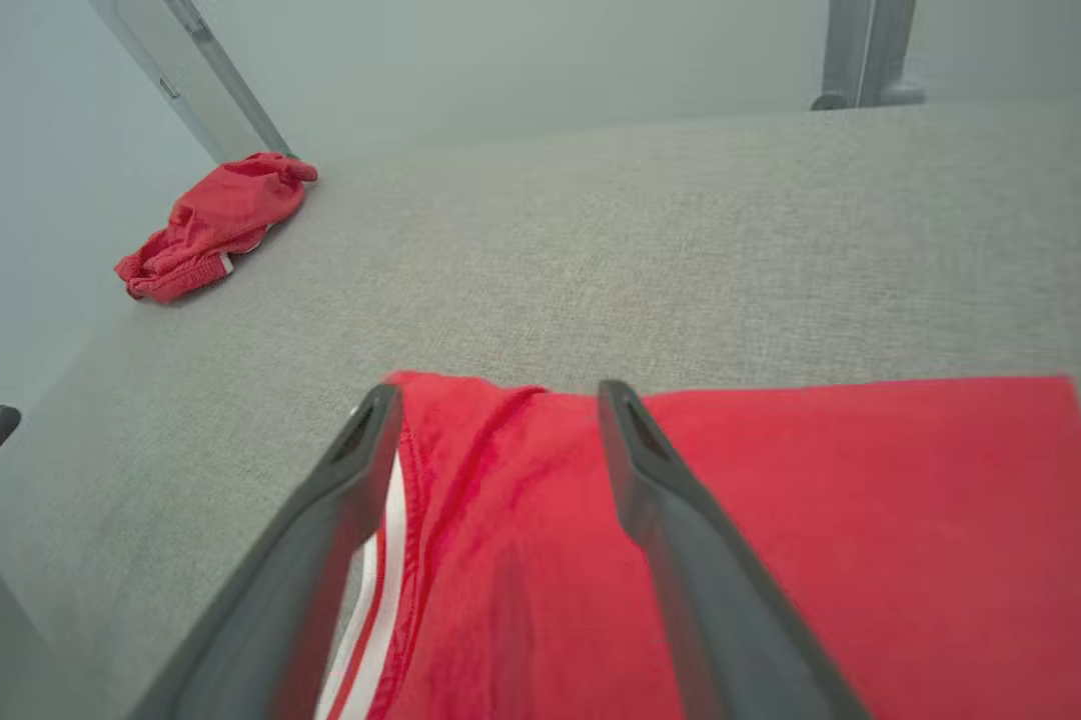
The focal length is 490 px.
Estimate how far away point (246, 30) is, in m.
0.838
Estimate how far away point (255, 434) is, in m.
0.293
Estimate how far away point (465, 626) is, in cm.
14.7
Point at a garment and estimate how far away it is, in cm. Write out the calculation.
Position in the image: (246, 196)
Opposite edges: (138, 298), (287, 157)
Size in the image = √((287 - 138)² + (298 - 157)²) = 205 px
True size ≈ 19.0 cm
Distance = focal length · true size / size in the image = 490 · 19.0 / 205 = 45.4 cm
